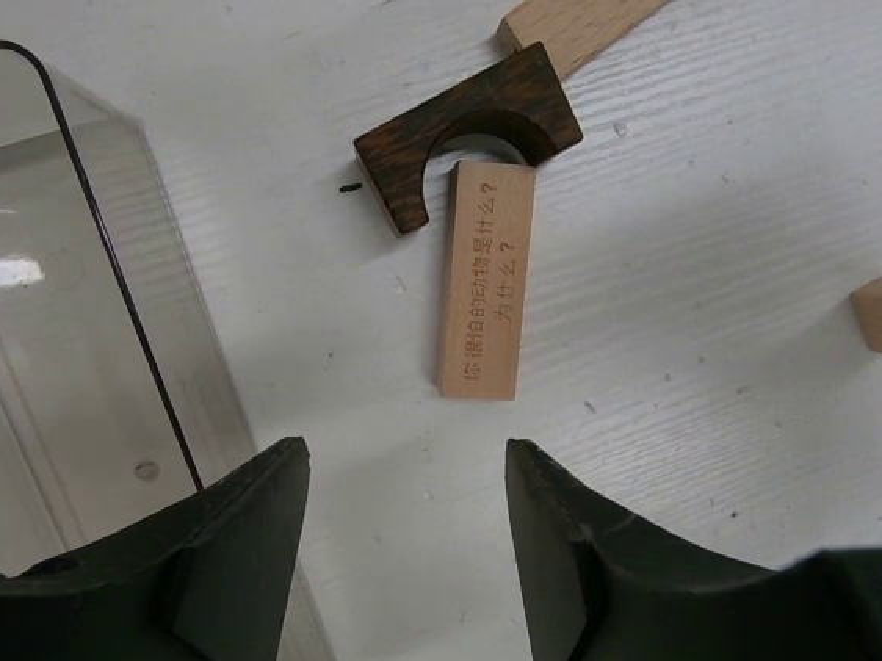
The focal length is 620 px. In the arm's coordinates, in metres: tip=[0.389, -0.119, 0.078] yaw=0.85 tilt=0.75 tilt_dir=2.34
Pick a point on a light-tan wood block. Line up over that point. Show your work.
Light-tan wood block: pixel (492, 195)
Where the gripper would land: (396, 405)
Gap right in the image ≈ 0.030 m
Gap up in the image ≈ 0.069 m
Image right, in the arm's axes = (cos(yaw), sin(yaw)) = (cos(0.85), sin(0.85)) = (0.660, 0.751)
Image up, in the arm's axes = (-sin(yaw), cos(yaw)) = (-0.751, 0.660)
Move = gap right × image right + gap up × image up = 0.030 × (0.660, 0.751) + 0.069 × (-0.751, 0.660) = (-0.032, 0.068) m
Target = tip + move = (0.389, -0.119) + (-0.032, 0.068) = (0.357, -0.051) m
Length of the move = √((-0.032)² + 0.068²) = 0.075 m
Already lined up (within 0.02 m)? 0.075 ≥ 0.02, so no
